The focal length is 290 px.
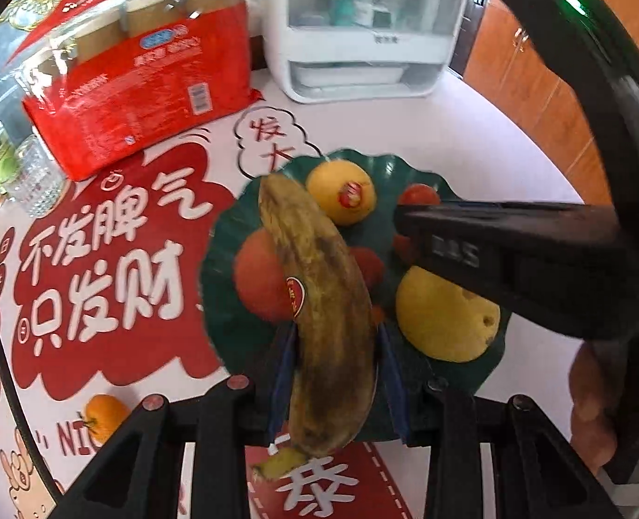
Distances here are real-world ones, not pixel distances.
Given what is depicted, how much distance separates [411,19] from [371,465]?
458mm

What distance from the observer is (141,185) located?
27.2 centimetres

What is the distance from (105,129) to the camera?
0.24 metres

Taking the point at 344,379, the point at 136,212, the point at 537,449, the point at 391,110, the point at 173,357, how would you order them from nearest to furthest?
the point at 537,449, the point at 344,379, the point at 173,357, the point at 136,212, the point at 391,110

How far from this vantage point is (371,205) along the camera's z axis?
8.54 inches

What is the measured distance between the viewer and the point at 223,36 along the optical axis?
0.23 metres

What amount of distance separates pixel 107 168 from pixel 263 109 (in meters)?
0.23

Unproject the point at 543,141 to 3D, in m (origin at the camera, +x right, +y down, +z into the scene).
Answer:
(1.323, -0.702, 1.213)

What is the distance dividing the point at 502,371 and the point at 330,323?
177mm

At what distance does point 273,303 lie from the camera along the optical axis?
158mm

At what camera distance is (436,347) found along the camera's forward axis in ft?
0.51

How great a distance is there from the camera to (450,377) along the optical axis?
168mm

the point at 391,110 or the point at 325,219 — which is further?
the point at 391,110

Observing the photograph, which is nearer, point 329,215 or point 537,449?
point 537,449

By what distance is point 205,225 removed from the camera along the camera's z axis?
0.808 feet

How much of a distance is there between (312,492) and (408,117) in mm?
420

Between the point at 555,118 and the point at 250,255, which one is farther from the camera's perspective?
the point at 555,118

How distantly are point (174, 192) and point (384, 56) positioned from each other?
0.951 ft

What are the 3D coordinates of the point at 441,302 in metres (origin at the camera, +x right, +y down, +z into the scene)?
(0.070, 0.025, 0.153)

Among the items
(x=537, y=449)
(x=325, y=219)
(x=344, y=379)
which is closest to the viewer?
(x=537, y=449)

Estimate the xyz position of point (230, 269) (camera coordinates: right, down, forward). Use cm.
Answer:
(-6.5, 0.7, 20.2)

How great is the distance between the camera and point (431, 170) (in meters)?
0.29

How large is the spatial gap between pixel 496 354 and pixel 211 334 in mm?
194
